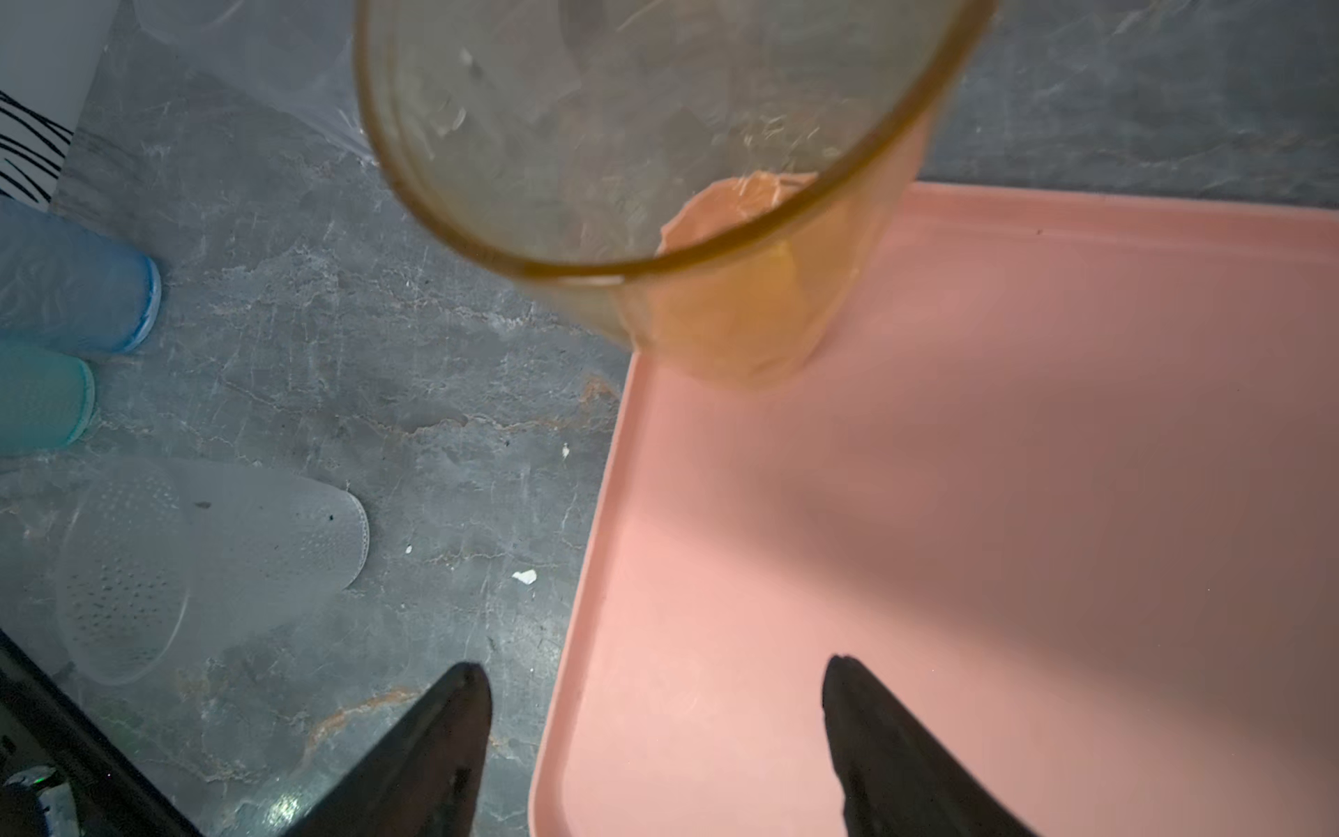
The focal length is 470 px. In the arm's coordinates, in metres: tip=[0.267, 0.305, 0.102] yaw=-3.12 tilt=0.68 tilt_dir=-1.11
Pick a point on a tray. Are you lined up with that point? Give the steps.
Tray: at (1015, 508)
Where the gripper would land if it went straight down: (726, 590)
Offset right in the image ≈ 0.097 m
Offset up in the image ≈ 0.030 m
Image right, in the arm's axes = (cos(yaw), sin(yaw)) = (cos(-3.12), sin(-3.12)) = (-1.000, -0.022)
Image up, in the arm's axes = (-sin(yaw), cos(yaw)) = (0.022, -1.000)
Move = offset right × image right + offset up × image up = 0.097 × (-1.000, -0.022) + 0.030 × (0.022, -1.000) = (-0.096, -0.032) m
Goal = tip + move = (0.267, 0.305) + (-0.096, -0.032) = (0.171, 0.273) m
Length of the move = √((-0.096)² + (-0.032)²) = 0.101 m
Lined up (within 0.02 m)? 0.101 ≥ 0.02, so no
